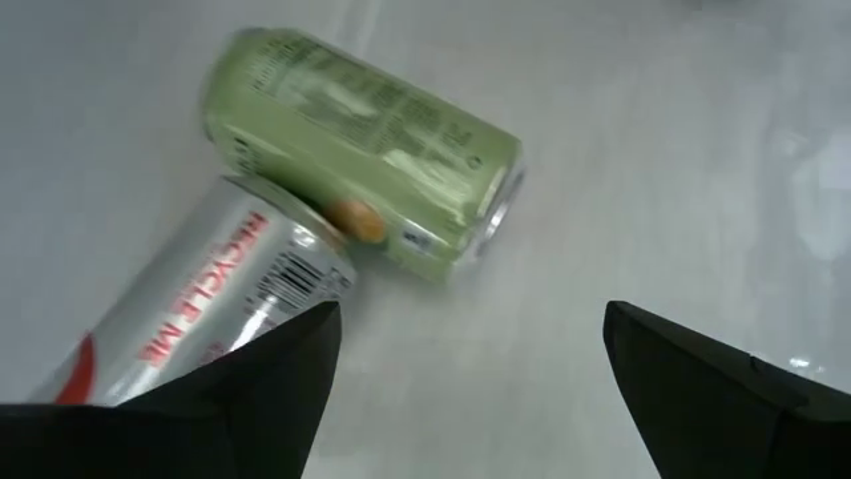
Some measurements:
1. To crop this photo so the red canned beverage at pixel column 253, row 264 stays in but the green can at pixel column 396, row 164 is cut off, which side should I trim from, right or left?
Right
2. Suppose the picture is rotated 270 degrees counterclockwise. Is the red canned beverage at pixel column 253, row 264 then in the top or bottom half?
Top
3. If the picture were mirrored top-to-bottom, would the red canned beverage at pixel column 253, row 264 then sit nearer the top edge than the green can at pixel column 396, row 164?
Yes
